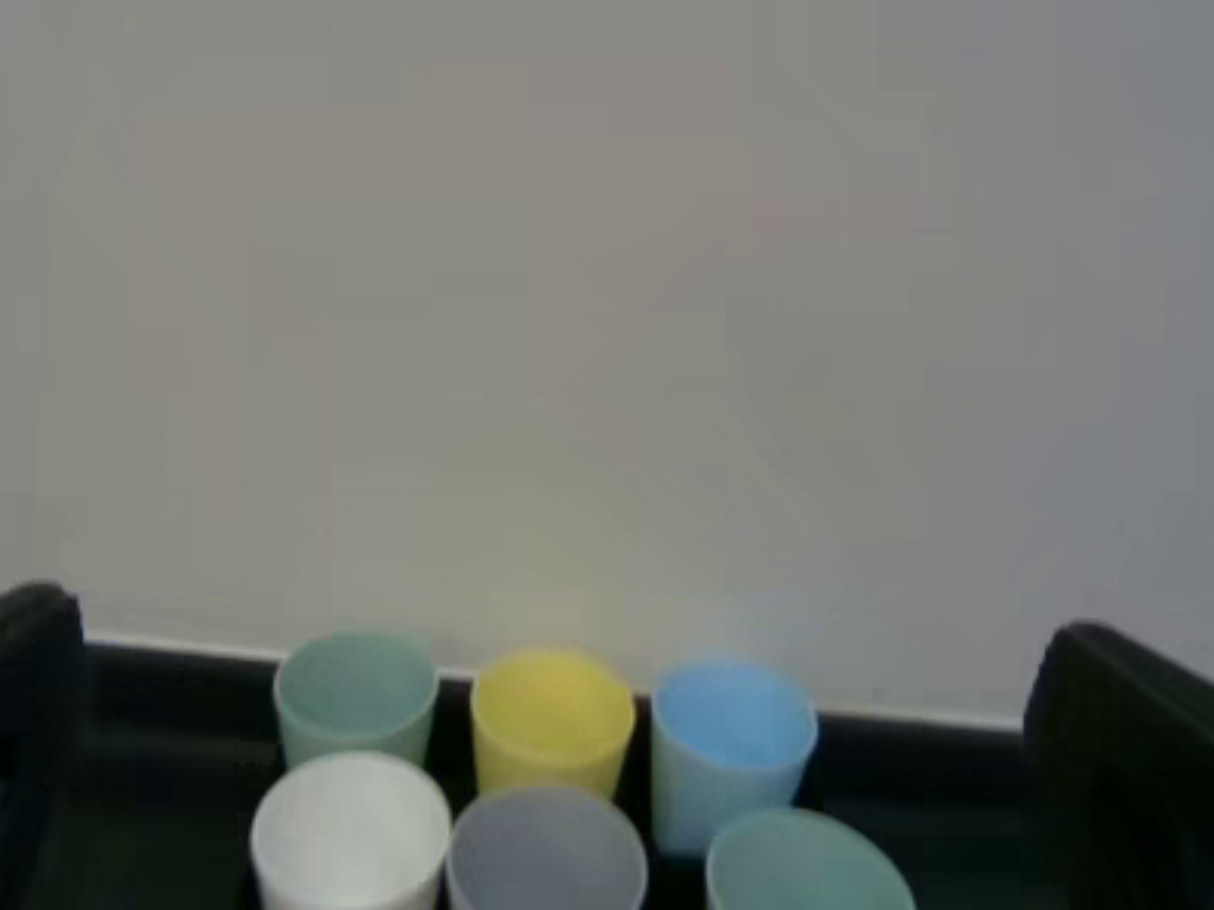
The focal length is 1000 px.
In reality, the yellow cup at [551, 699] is 72 mm wide.
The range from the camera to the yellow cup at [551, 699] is 476 mm.
